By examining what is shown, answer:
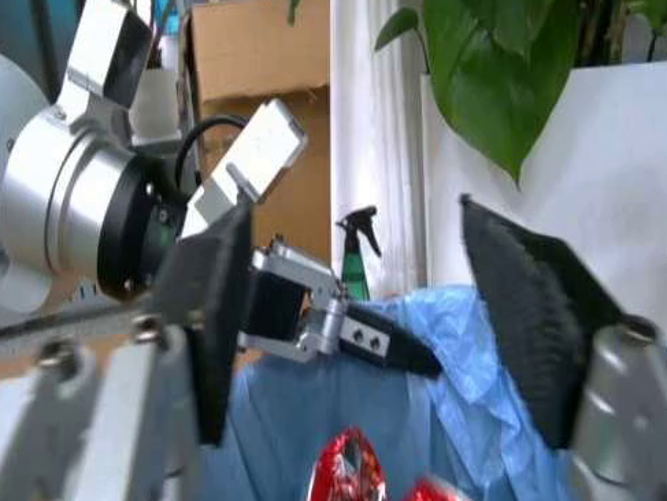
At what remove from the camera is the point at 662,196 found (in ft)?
1.536

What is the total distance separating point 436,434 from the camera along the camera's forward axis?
26.9 cm

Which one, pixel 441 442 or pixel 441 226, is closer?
pixel 441 442

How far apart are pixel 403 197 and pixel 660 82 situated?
0.505m

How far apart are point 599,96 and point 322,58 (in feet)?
2.223

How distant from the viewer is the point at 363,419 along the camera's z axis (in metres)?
0.269

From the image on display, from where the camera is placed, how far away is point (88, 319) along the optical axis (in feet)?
3.664

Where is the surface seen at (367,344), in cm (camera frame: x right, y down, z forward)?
(1.9, 4.0, 25.6)

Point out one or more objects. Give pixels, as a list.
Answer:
- small packet [349, 486]

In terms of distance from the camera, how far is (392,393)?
0.270 meters

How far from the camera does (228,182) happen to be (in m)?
0.242

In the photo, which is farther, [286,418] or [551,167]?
[551,167]

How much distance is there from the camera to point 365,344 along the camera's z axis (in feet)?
0.839

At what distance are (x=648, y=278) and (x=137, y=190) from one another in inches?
20.56

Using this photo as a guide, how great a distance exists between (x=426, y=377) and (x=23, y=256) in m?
0.239

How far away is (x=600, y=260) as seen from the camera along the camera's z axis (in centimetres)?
49.0

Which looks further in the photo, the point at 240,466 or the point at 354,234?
the point at 354,234

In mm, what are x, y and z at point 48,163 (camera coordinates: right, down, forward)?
(-153, -35, 227)
